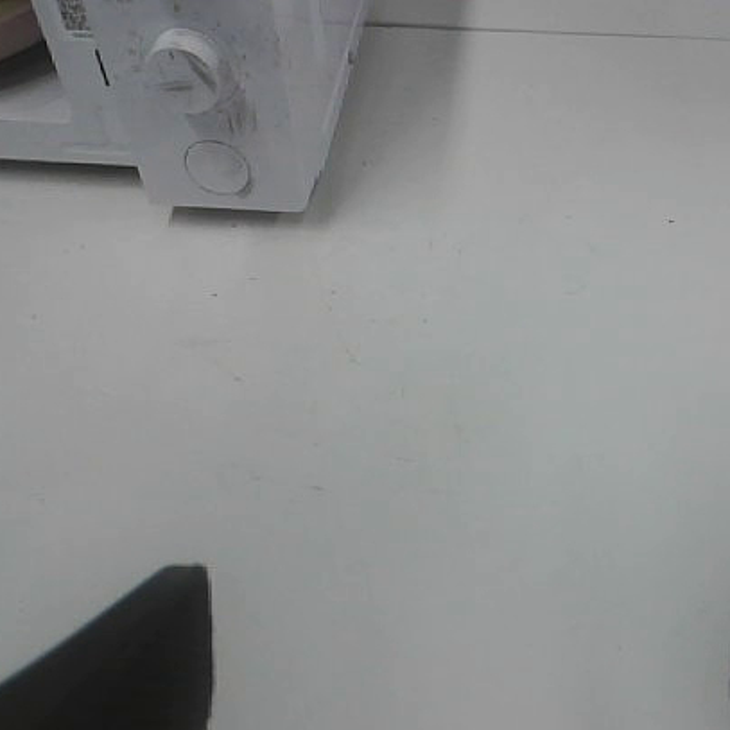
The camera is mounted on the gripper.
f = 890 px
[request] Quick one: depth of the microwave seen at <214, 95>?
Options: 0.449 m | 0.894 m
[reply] 0.449 m
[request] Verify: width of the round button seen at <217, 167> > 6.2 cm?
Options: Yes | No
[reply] No
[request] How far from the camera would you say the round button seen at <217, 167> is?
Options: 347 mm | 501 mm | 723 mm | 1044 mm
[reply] 501 mm
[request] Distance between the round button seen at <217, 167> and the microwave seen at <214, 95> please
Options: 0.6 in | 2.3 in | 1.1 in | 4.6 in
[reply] 2.3 in
